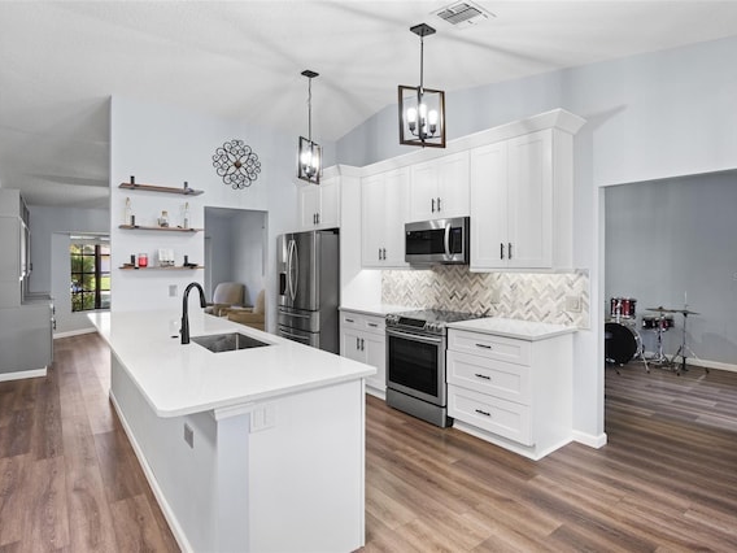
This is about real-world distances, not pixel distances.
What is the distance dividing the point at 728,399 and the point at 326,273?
14.0ft

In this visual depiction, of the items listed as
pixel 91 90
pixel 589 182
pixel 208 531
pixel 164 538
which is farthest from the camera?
pixel 91 90

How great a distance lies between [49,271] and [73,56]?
263 inches

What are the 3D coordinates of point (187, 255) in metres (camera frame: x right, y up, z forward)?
(-1.96, 0.23, 4.90)

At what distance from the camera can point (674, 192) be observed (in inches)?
242

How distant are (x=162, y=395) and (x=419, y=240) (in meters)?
3.03

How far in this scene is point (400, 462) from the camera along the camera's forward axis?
315cm

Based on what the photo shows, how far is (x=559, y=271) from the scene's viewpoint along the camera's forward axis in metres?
3.45

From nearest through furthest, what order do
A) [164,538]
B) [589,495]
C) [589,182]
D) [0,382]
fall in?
[164,538]
[589,495]
[589,182]
[0,382]

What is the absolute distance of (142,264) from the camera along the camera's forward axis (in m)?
4.50

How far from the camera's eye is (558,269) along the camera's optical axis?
3.40 metres

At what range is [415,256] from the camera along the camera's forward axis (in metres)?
4.33

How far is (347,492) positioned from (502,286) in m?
2.53

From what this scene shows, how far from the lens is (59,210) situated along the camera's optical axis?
903 cm

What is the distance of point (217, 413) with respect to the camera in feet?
5.47

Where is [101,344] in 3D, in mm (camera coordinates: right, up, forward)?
(-4640, -1186, 7870)

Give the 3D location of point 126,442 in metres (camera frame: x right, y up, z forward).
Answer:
(-1.89, -1.29, 3.53)

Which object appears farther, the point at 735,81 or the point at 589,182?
the point at 589,182

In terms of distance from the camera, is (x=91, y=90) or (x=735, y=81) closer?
(x=735, y=81)

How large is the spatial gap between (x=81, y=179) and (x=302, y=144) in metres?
5.27

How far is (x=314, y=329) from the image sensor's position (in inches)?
193

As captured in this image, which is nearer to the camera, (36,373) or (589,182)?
(589,182)

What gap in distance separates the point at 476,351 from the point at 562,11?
7.73 ft
